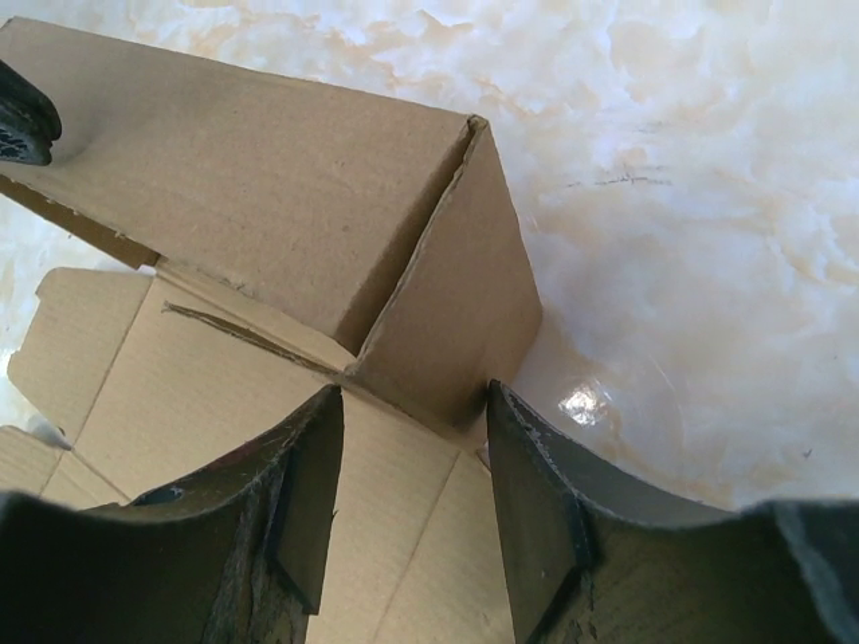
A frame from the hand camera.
From the wrist camera view, is the box near (326, 231) on the gripper's left side? Format: JSON
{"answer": true}
